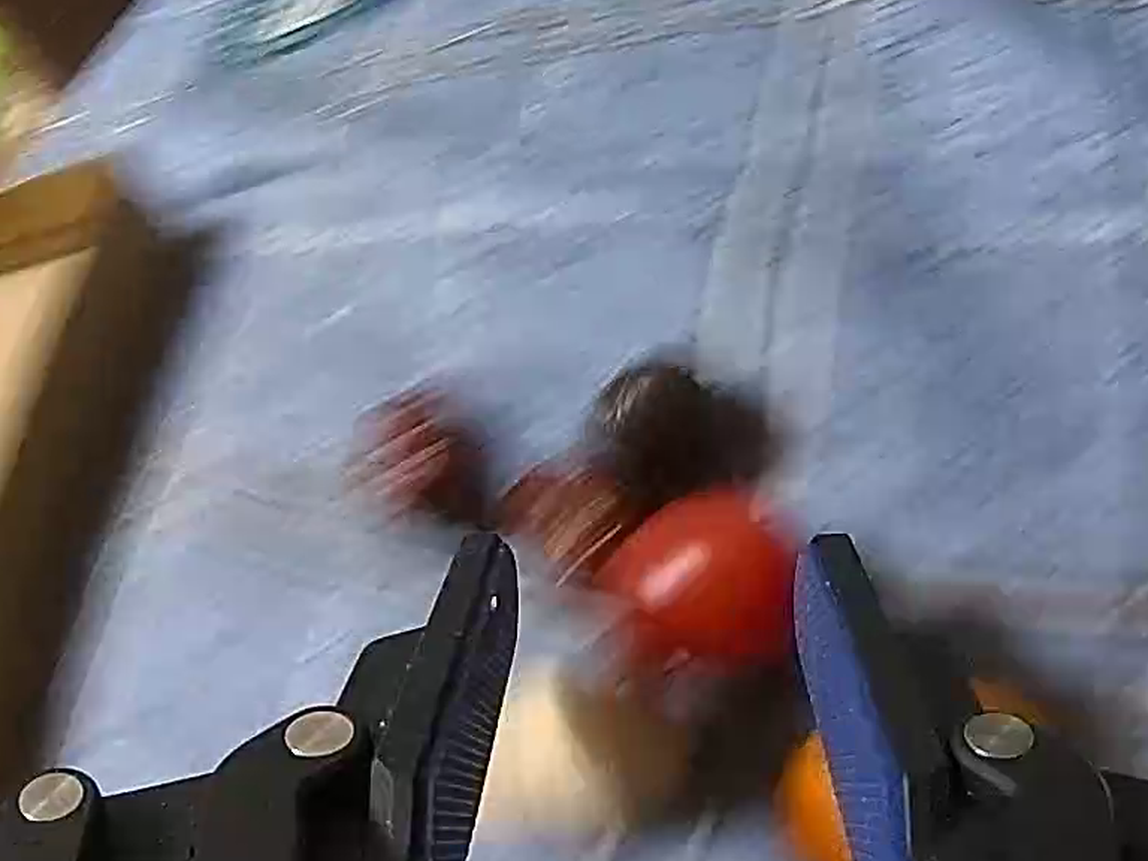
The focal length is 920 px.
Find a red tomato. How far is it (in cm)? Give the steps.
Position in the image: (701, 582)
Edges: (694, 658), (699, 493)
Span in the image = √((699 − 694)² + (658 − 493)²) = 165 px
Physical span ≈ 2.4 cm
Depth = focal length × physical span ÷ span in the image = 920 × 2.4 ÷ 165 = 13.4 cm
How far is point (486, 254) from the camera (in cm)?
21.6
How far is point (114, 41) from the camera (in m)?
0.430
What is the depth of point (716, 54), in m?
0.223
